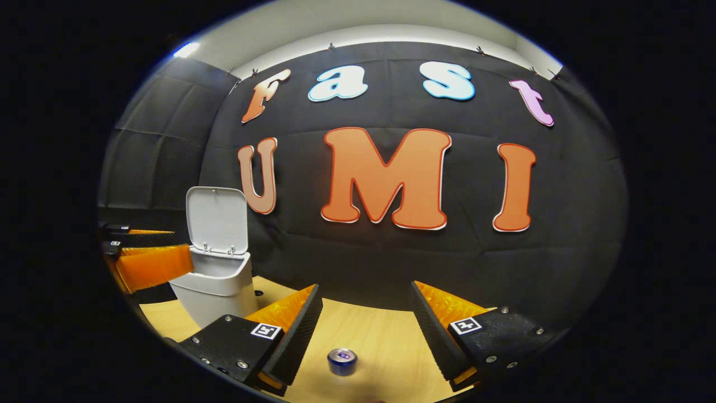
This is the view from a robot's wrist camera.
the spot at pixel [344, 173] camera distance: 0.494 m.
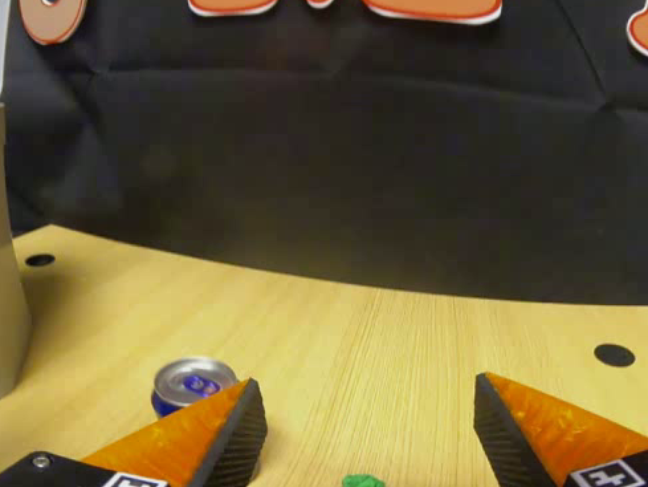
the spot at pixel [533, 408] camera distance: 0.113 m.
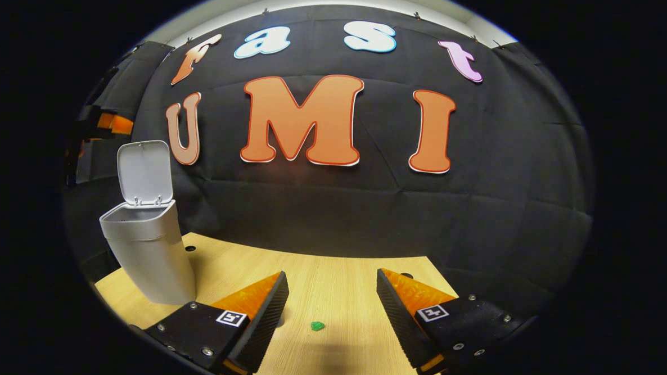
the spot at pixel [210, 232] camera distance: 0.609 m.
